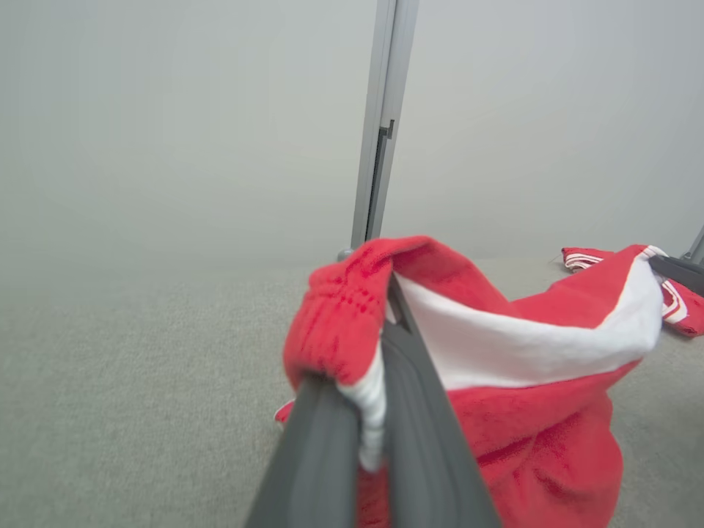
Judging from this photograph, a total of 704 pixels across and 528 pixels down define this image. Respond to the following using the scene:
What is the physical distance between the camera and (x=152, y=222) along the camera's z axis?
639 mm

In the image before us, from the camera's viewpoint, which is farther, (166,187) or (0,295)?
(166,187)

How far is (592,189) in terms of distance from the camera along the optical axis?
825 mm

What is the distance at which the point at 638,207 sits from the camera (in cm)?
88.8

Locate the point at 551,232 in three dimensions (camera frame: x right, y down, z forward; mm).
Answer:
(503, -81, 863)

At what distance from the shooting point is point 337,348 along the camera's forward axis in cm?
6.8

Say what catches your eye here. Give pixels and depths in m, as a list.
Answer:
- garment [534,411]: 0.131 m

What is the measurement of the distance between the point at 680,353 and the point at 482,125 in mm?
516

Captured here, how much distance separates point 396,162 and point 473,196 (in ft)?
0.661

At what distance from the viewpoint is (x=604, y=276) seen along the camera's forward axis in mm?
208

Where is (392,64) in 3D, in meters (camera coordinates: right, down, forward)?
(0.071, -0.342, 0.597)

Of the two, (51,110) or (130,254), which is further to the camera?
(130,254)

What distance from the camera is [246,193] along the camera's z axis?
2.126 ft

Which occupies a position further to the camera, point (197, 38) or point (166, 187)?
point (166, 187)

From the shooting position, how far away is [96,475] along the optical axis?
20.3 cm

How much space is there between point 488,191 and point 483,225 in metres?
0.081

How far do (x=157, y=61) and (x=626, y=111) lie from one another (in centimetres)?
92.3

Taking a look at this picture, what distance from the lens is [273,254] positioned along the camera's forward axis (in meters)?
0.719
